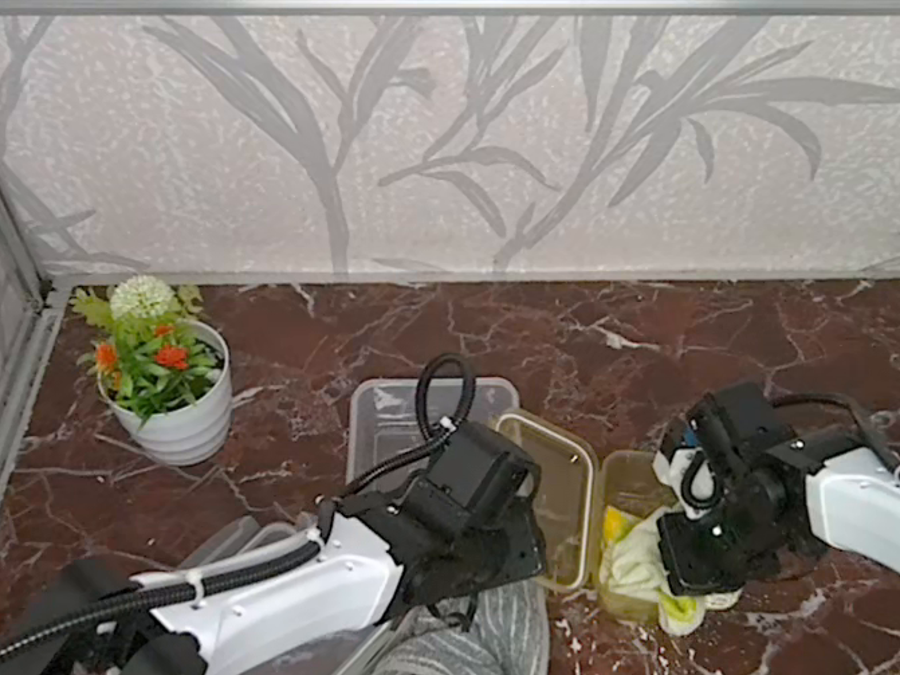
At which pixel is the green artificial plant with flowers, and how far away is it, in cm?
(152, 348), 94.5 cm
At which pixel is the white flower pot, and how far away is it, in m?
(196, 431), 1.014 m
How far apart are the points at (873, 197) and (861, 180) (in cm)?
3.2
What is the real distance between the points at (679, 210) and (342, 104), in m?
0.425
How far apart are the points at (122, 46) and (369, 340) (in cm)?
41.6
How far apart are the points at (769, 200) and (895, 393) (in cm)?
27.1
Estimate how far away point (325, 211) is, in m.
1.196
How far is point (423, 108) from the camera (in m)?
1.090
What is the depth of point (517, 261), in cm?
125.9
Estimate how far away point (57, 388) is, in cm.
113.5
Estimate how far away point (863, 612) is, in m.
0.944
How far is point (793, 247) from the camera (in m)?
1.254
